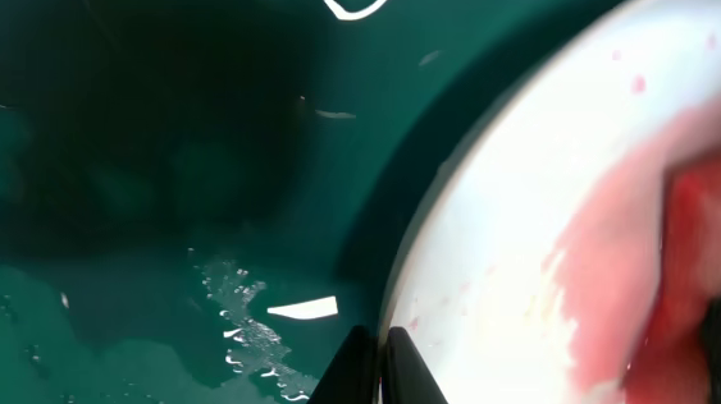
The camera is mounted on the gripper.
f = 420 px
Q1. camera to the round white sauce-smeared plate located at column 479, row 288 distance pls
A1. about 10.8 cm

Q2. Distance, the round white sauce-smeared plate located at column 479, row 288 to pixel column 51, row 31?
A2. about 10.8 cm

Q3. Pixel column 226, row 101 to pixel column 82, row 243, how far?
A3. about 4.5 cm

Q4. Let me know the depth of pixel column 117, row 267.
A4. about 9.7 cm

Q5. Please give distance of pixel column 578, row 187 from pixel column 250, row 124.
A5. about 8.2 cm

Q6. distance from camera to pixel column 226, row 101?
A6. about 8.8 cm

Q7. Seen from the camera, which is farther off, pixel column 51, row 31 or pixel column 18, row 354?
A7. pixel column 18, row 354

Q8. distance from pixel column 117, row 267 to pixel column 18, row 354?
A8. about 3.2 cm

